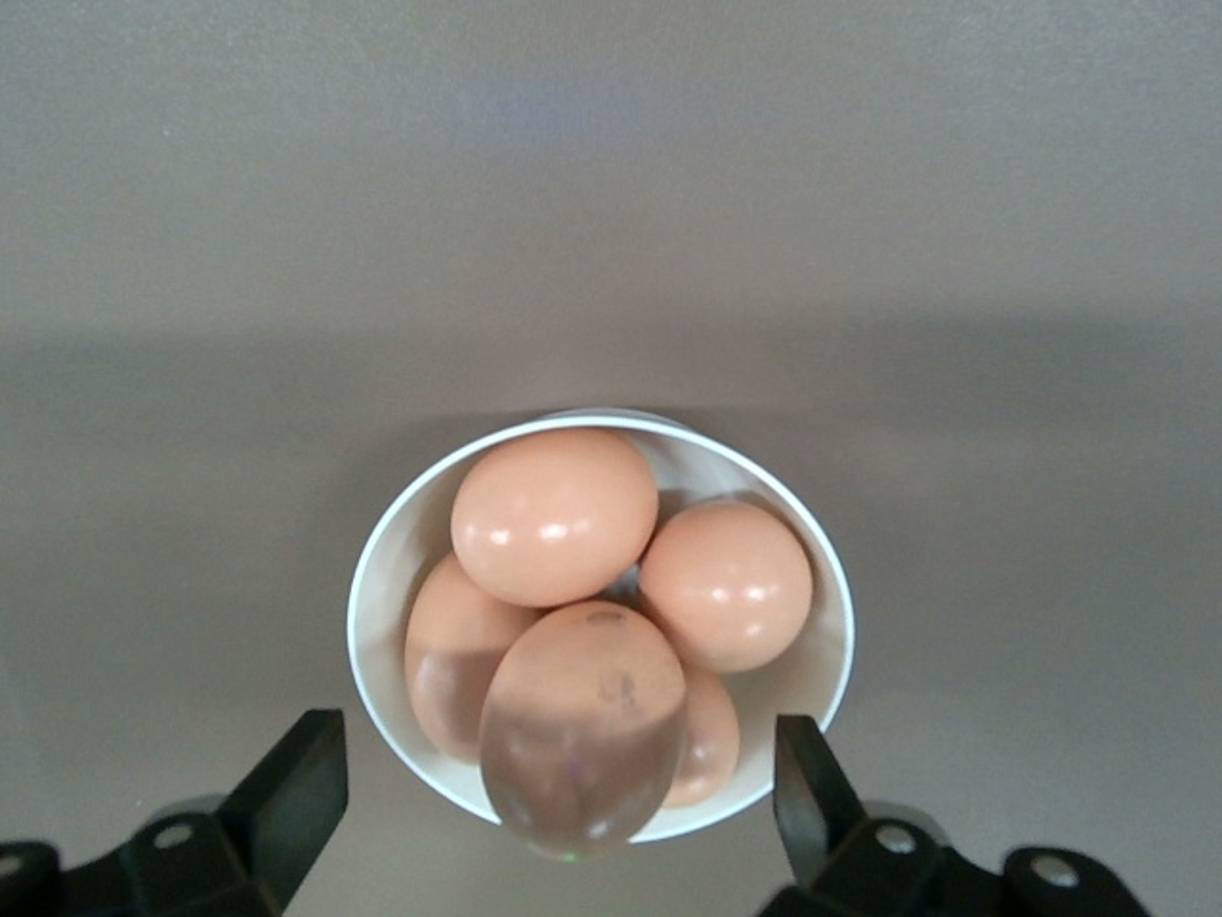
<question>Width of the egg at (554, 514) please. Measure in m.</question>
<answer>around 0.047 m</answer>
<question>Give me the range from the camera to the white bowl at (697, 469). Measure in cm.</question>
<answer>around 18.3 cm</answer>
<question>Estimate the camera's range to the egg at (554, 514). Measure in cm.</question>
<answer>around 15.6 cm</answer>
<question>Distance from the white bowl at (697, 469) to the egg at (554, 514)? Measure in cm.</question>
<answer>around 4.4 cm</answer>
